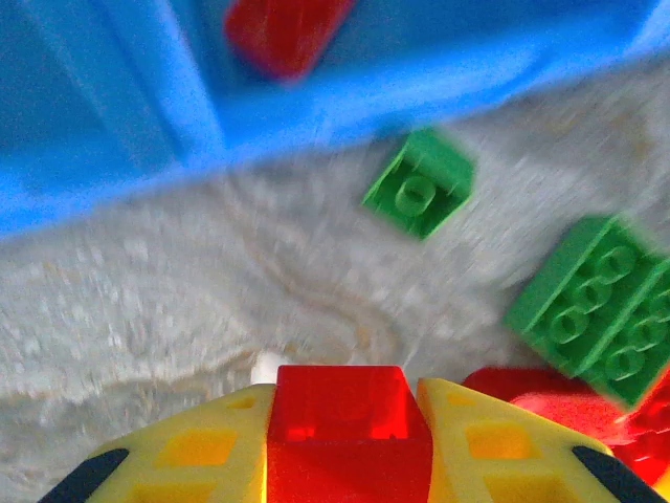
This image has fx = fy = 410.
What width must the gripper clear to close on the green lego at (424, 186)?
That'd be about 30 mm.
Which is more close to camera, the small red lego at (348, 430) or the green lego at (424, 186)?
The small red lego sits closer.
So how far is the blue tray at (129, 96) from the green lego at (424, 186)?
I'd say 104 mm.
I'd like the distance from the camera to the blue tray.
I'd estimate 91 mm.
